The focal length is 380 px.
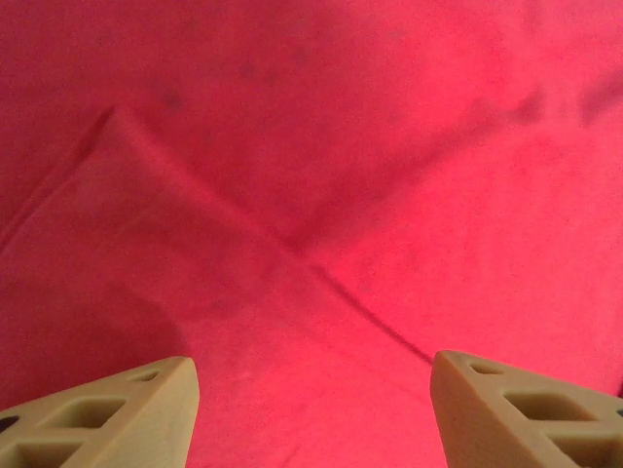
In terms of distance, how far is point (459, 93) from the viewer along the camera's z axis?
0.134m

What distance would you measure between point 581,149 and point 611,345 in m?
0.182

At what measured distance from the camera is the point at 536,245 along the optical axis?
0.189 m

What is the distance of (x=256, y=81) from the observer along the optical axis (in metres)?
0.095

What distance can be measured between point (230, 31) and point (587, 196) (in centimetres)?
20.9

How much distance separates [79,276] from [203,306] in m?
0.031

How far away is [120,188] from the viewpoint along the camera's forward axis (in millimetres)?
84

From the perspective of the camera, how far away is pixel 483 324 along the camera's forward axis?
181 millimetres

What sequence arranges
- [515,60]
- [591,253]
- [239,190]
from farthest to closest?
[591,253] > [515,60] > [239,190]

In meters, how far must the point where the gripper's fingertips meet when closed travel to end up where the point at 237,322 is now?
0.028

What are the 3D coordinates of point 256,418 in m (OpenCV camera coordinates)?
(-0.017, 0.061, 0.122)

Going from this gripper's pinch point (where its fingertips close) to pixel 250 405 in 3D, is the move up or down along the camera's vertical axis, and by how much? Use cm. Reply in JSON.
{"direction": "down", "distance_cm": 2.1}

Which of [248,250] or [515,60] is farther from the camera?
[515,60]

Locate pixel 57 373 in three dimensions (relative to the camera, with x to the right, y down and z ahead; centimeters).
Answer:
(-5.9, 3.3, 8.8)

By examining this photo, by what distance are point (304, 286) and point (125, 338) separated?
5.2 cm

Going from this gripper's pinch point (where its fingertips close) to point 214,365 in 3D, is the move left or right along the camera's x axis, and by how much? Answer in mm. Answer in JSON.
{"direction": "left", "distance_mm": 28}

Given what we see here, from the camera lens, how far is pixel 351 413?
146mm

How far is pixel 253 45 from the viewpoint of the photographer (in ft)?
0.305

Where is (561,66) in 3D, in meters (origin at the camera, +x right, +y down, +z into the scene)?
(0.112, -0.073, 0.165)

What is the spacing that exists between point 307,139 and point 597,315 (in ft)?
0.853

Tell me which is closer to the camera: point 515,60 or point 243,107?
point 243,107

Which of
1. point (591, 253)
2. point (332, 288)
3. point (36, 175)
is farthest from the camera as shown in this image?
point (591, 253)

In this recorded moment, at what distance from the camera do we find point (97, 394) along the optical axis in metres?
0.072

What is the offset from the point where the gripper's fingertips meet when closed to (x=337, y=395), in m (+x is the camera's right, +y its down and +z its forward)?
(0.010, 0.026, 0.046)

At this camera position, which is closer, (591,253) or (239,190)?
(239,190)

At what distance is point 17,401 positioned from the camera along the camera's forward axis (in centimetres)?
8.5

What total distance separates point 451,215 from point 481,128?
3.5 centimetres
